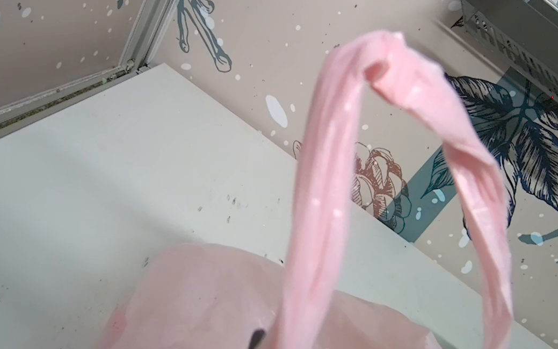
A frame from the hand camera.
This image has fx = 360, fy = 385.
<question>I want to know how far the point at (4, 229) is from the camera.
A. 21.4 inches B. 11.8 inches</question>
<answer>B</answer>
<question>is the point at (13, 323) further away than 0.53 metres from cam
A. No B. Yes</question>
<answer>A</answer>
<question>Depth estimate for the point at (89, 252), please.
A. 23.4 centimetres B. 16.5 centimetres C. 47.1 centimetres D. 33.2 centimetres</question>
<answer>D</answer>
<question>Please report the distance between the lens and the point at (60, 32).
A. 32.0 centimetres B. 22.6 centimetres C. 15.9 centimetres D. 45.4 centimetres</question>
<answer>D</answer>
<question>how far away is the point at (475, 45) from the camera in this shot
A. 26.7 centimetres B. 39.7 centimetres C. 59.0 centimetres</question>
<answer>C</answer>
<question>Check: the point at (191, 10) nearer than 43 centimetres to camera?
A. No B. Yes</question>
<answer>A</answer>
